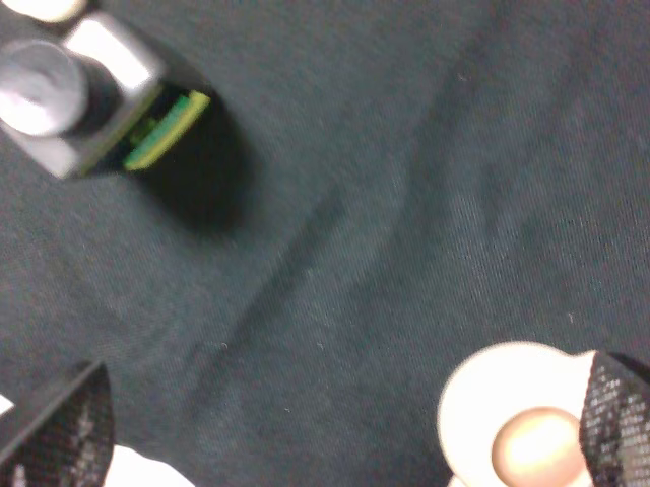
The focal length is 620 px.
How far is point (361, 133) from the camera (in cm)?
33.5
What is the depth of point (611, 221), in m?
0.340
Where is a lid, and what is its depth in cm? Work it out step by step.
Location: (44, 83)
Edge pixels: (44, 41), (44, 135)
Apparent span = 135 - 41 = 94 px
True span ≈ 3.0 cm
Distance = focal length · true span / apparent span = 620 · 3.0 / 94 = 19.8 cm
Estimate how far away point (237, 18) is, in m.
0.328
